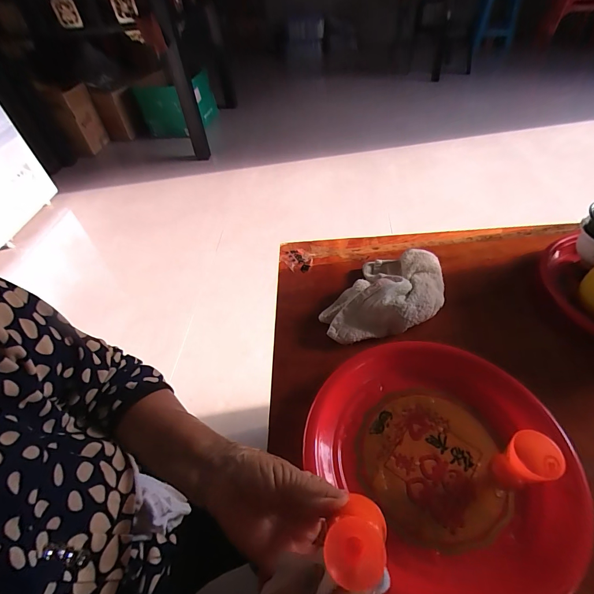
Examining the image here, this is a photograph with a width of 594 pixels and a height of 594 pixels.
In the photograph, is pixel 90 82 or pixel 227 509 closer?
pixel 227 509

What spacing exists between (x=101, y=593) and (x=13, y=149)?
1.980 metres

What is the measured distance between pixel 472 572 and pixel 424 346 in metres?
0.221

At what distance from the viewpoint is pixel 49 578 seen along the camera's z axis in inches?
8.20

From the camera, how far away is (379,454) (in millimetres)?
360

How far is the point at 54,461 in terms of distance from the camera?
0.783ft

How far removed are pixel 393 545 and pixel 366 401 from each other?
5.50 inches

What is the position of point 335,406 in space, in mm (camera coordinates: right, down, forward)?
(45, 128, 392)

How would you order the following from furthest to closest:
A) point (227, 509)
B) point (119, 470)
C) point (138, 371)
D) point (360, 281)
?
point (360, 281), point (138, 371), point (119, 470), point (227, 509)

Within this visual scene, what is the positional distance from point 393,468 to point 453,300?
259 millimetres

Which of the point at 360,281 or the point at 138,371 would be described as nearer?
the point at 138,371

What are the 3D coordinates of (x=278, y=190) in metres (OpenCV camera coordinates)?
(-0.089, -0.520, 1.640)

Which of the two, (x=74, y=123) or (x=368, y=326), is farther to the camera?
(x=74, y=123)

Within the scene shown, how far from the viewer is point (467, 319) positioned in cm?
47.6

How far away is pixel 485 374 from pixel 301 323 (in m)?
0.244

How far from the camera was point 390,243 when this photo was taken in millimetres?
601

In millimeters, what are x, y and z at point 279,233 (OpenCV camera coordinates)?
(-79, -284, 1501)

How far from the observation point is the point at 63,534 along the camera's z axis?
0.762 feet

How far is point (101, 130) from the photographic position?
7.299 feet

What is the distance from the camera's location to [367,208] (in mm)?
1778

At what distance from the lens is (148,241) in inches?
63.69

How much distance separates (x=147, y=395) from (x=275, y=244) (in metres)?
1.171

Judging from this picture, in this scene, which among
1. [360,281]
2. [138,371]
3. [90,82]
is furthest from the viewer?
[90,82]
